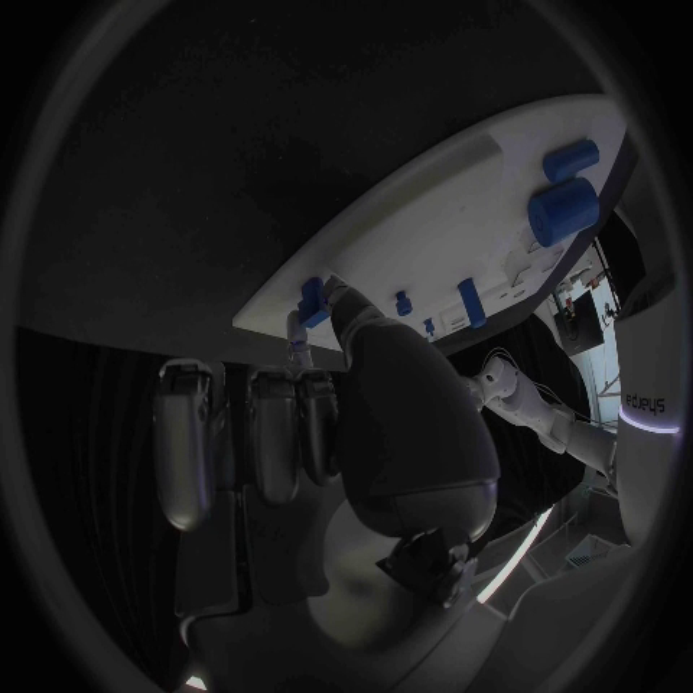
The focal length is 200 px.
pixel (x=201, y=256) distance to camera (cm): 9.9
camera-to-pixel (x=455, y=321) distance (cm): 30.1
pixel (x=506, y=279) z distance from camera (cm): 21.1
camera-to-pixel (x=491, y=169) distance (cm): 6.5
